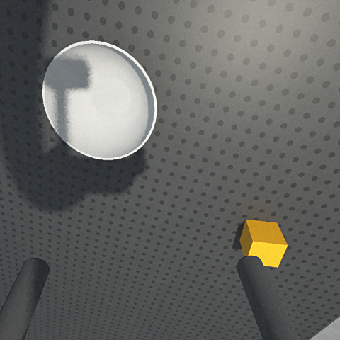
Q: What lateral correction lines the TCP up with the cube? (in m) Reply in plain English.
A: Approximately 0.220 metres right.
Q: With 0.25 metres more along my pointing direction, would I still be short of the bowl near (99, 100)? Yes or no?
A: Yes
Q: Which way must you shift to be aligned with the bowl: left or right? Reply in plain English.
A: Confirmed: left.
